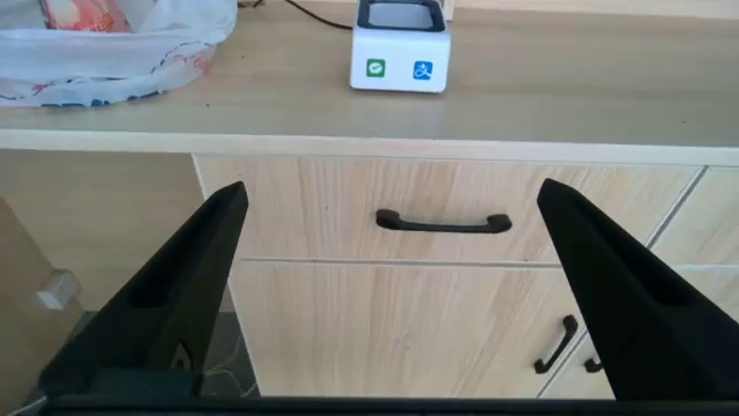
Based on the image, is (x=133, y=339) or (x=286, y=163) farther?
(x=286, y=163)

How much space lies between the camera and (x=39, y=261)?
3.517 feet

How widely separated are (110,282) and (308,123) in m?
1.132

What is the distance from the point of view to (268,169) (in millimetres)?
335

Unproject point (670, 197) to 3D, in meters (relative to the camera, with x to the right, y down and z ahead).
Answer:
(0.332, -0.015, 0.404)

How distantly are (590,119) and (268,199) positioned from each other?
0.330m

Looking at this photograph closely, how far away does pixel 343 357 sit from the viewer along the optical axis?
571 mm

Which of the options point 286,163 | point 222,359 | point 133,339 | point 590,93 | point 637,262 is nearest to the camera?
point 133,339

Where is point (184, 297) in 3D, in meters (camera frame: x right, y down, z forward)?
(-0.038, 0.018, 0.078)

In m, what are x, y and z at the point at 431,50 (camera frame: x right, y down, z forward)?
(0.063, -0.155, 0.360)

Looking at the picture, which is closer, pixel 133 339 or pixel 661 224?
pixel 133 339

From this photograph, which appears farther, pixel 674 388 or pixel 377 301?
pixel 377 301

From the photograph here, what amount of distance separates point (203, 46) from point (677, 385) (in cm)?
40.3

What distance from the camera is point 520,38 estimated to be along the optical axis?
0.545m

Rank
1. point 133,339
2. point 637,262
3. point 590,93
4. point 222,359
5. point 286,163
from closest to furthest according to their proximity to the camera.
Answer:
point 133,339
point 637,262
point 286,163
point 590,93
point 222,359

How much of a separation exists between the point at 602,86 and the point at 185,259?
0.502m

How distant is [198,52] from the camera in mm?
364

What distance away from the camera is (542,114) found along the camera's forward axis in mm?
372

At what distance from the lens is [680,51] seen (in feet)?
1.830

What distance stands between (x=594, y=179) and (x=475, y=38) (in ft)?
0.912

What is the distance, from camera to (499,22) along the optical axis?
23.58 inches

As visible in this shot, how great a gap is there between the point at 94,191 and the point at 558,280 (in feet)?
3.306

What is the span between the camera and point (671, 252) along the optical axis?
48.2 cm
